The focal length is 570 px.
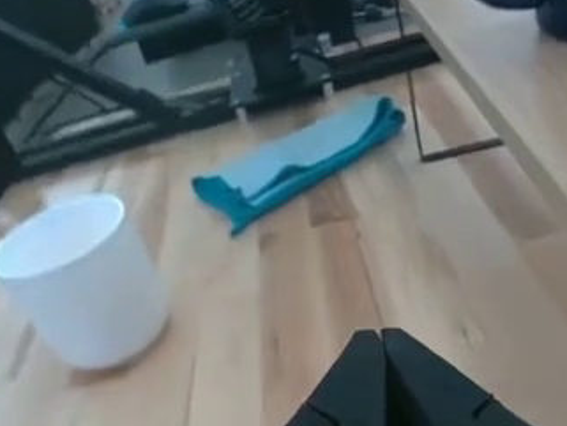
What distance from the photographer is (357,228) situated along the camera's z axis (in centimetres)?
43.6

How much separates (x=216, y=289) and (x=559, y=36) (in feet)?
0.911

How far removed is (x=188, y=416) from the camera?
32.4cm

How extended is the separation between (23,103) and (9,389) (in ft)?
1.444

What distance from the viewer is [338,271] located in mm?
398

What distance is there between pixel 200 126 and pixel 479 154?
36.4cm

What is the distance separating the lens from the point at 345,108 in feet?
2.125

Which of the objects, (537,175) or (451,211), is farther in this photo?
(451,211)

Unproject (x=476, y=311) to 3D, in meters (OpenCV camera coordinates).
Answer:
(0.113, 0.058, 0.327)

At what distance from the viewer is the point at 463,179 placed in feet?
1.482

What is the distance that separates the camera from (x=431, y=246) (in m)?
0.391

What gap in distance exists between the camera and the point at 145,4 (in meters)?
1.069

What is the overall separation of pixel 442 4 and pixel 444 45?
0.073 m

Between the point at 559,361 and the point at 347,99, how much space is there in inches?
17.37

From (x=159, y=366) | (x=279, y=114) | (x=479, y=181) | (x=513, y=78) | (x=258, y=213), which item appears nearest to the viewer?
(x=513, y=78)

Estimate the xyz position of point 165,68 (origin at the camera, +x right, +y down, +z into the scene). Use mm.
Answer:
(-193, -237, 975)

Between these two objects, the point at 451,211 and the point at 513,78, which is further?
the point at 451,211

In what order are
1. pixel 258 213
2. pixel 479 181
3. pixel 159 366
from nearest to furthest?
pixel 159 366, pixel 479 181, pixel 258 213

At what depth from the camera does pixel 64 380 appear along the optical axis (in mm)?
382

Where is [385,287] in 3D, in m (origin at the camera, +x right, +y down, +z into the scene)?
(0.067, 0.049, 0.370)

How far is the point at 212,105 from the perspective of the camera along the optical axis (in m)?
0.715

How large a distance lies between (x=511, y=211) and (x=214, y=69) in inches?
22.82
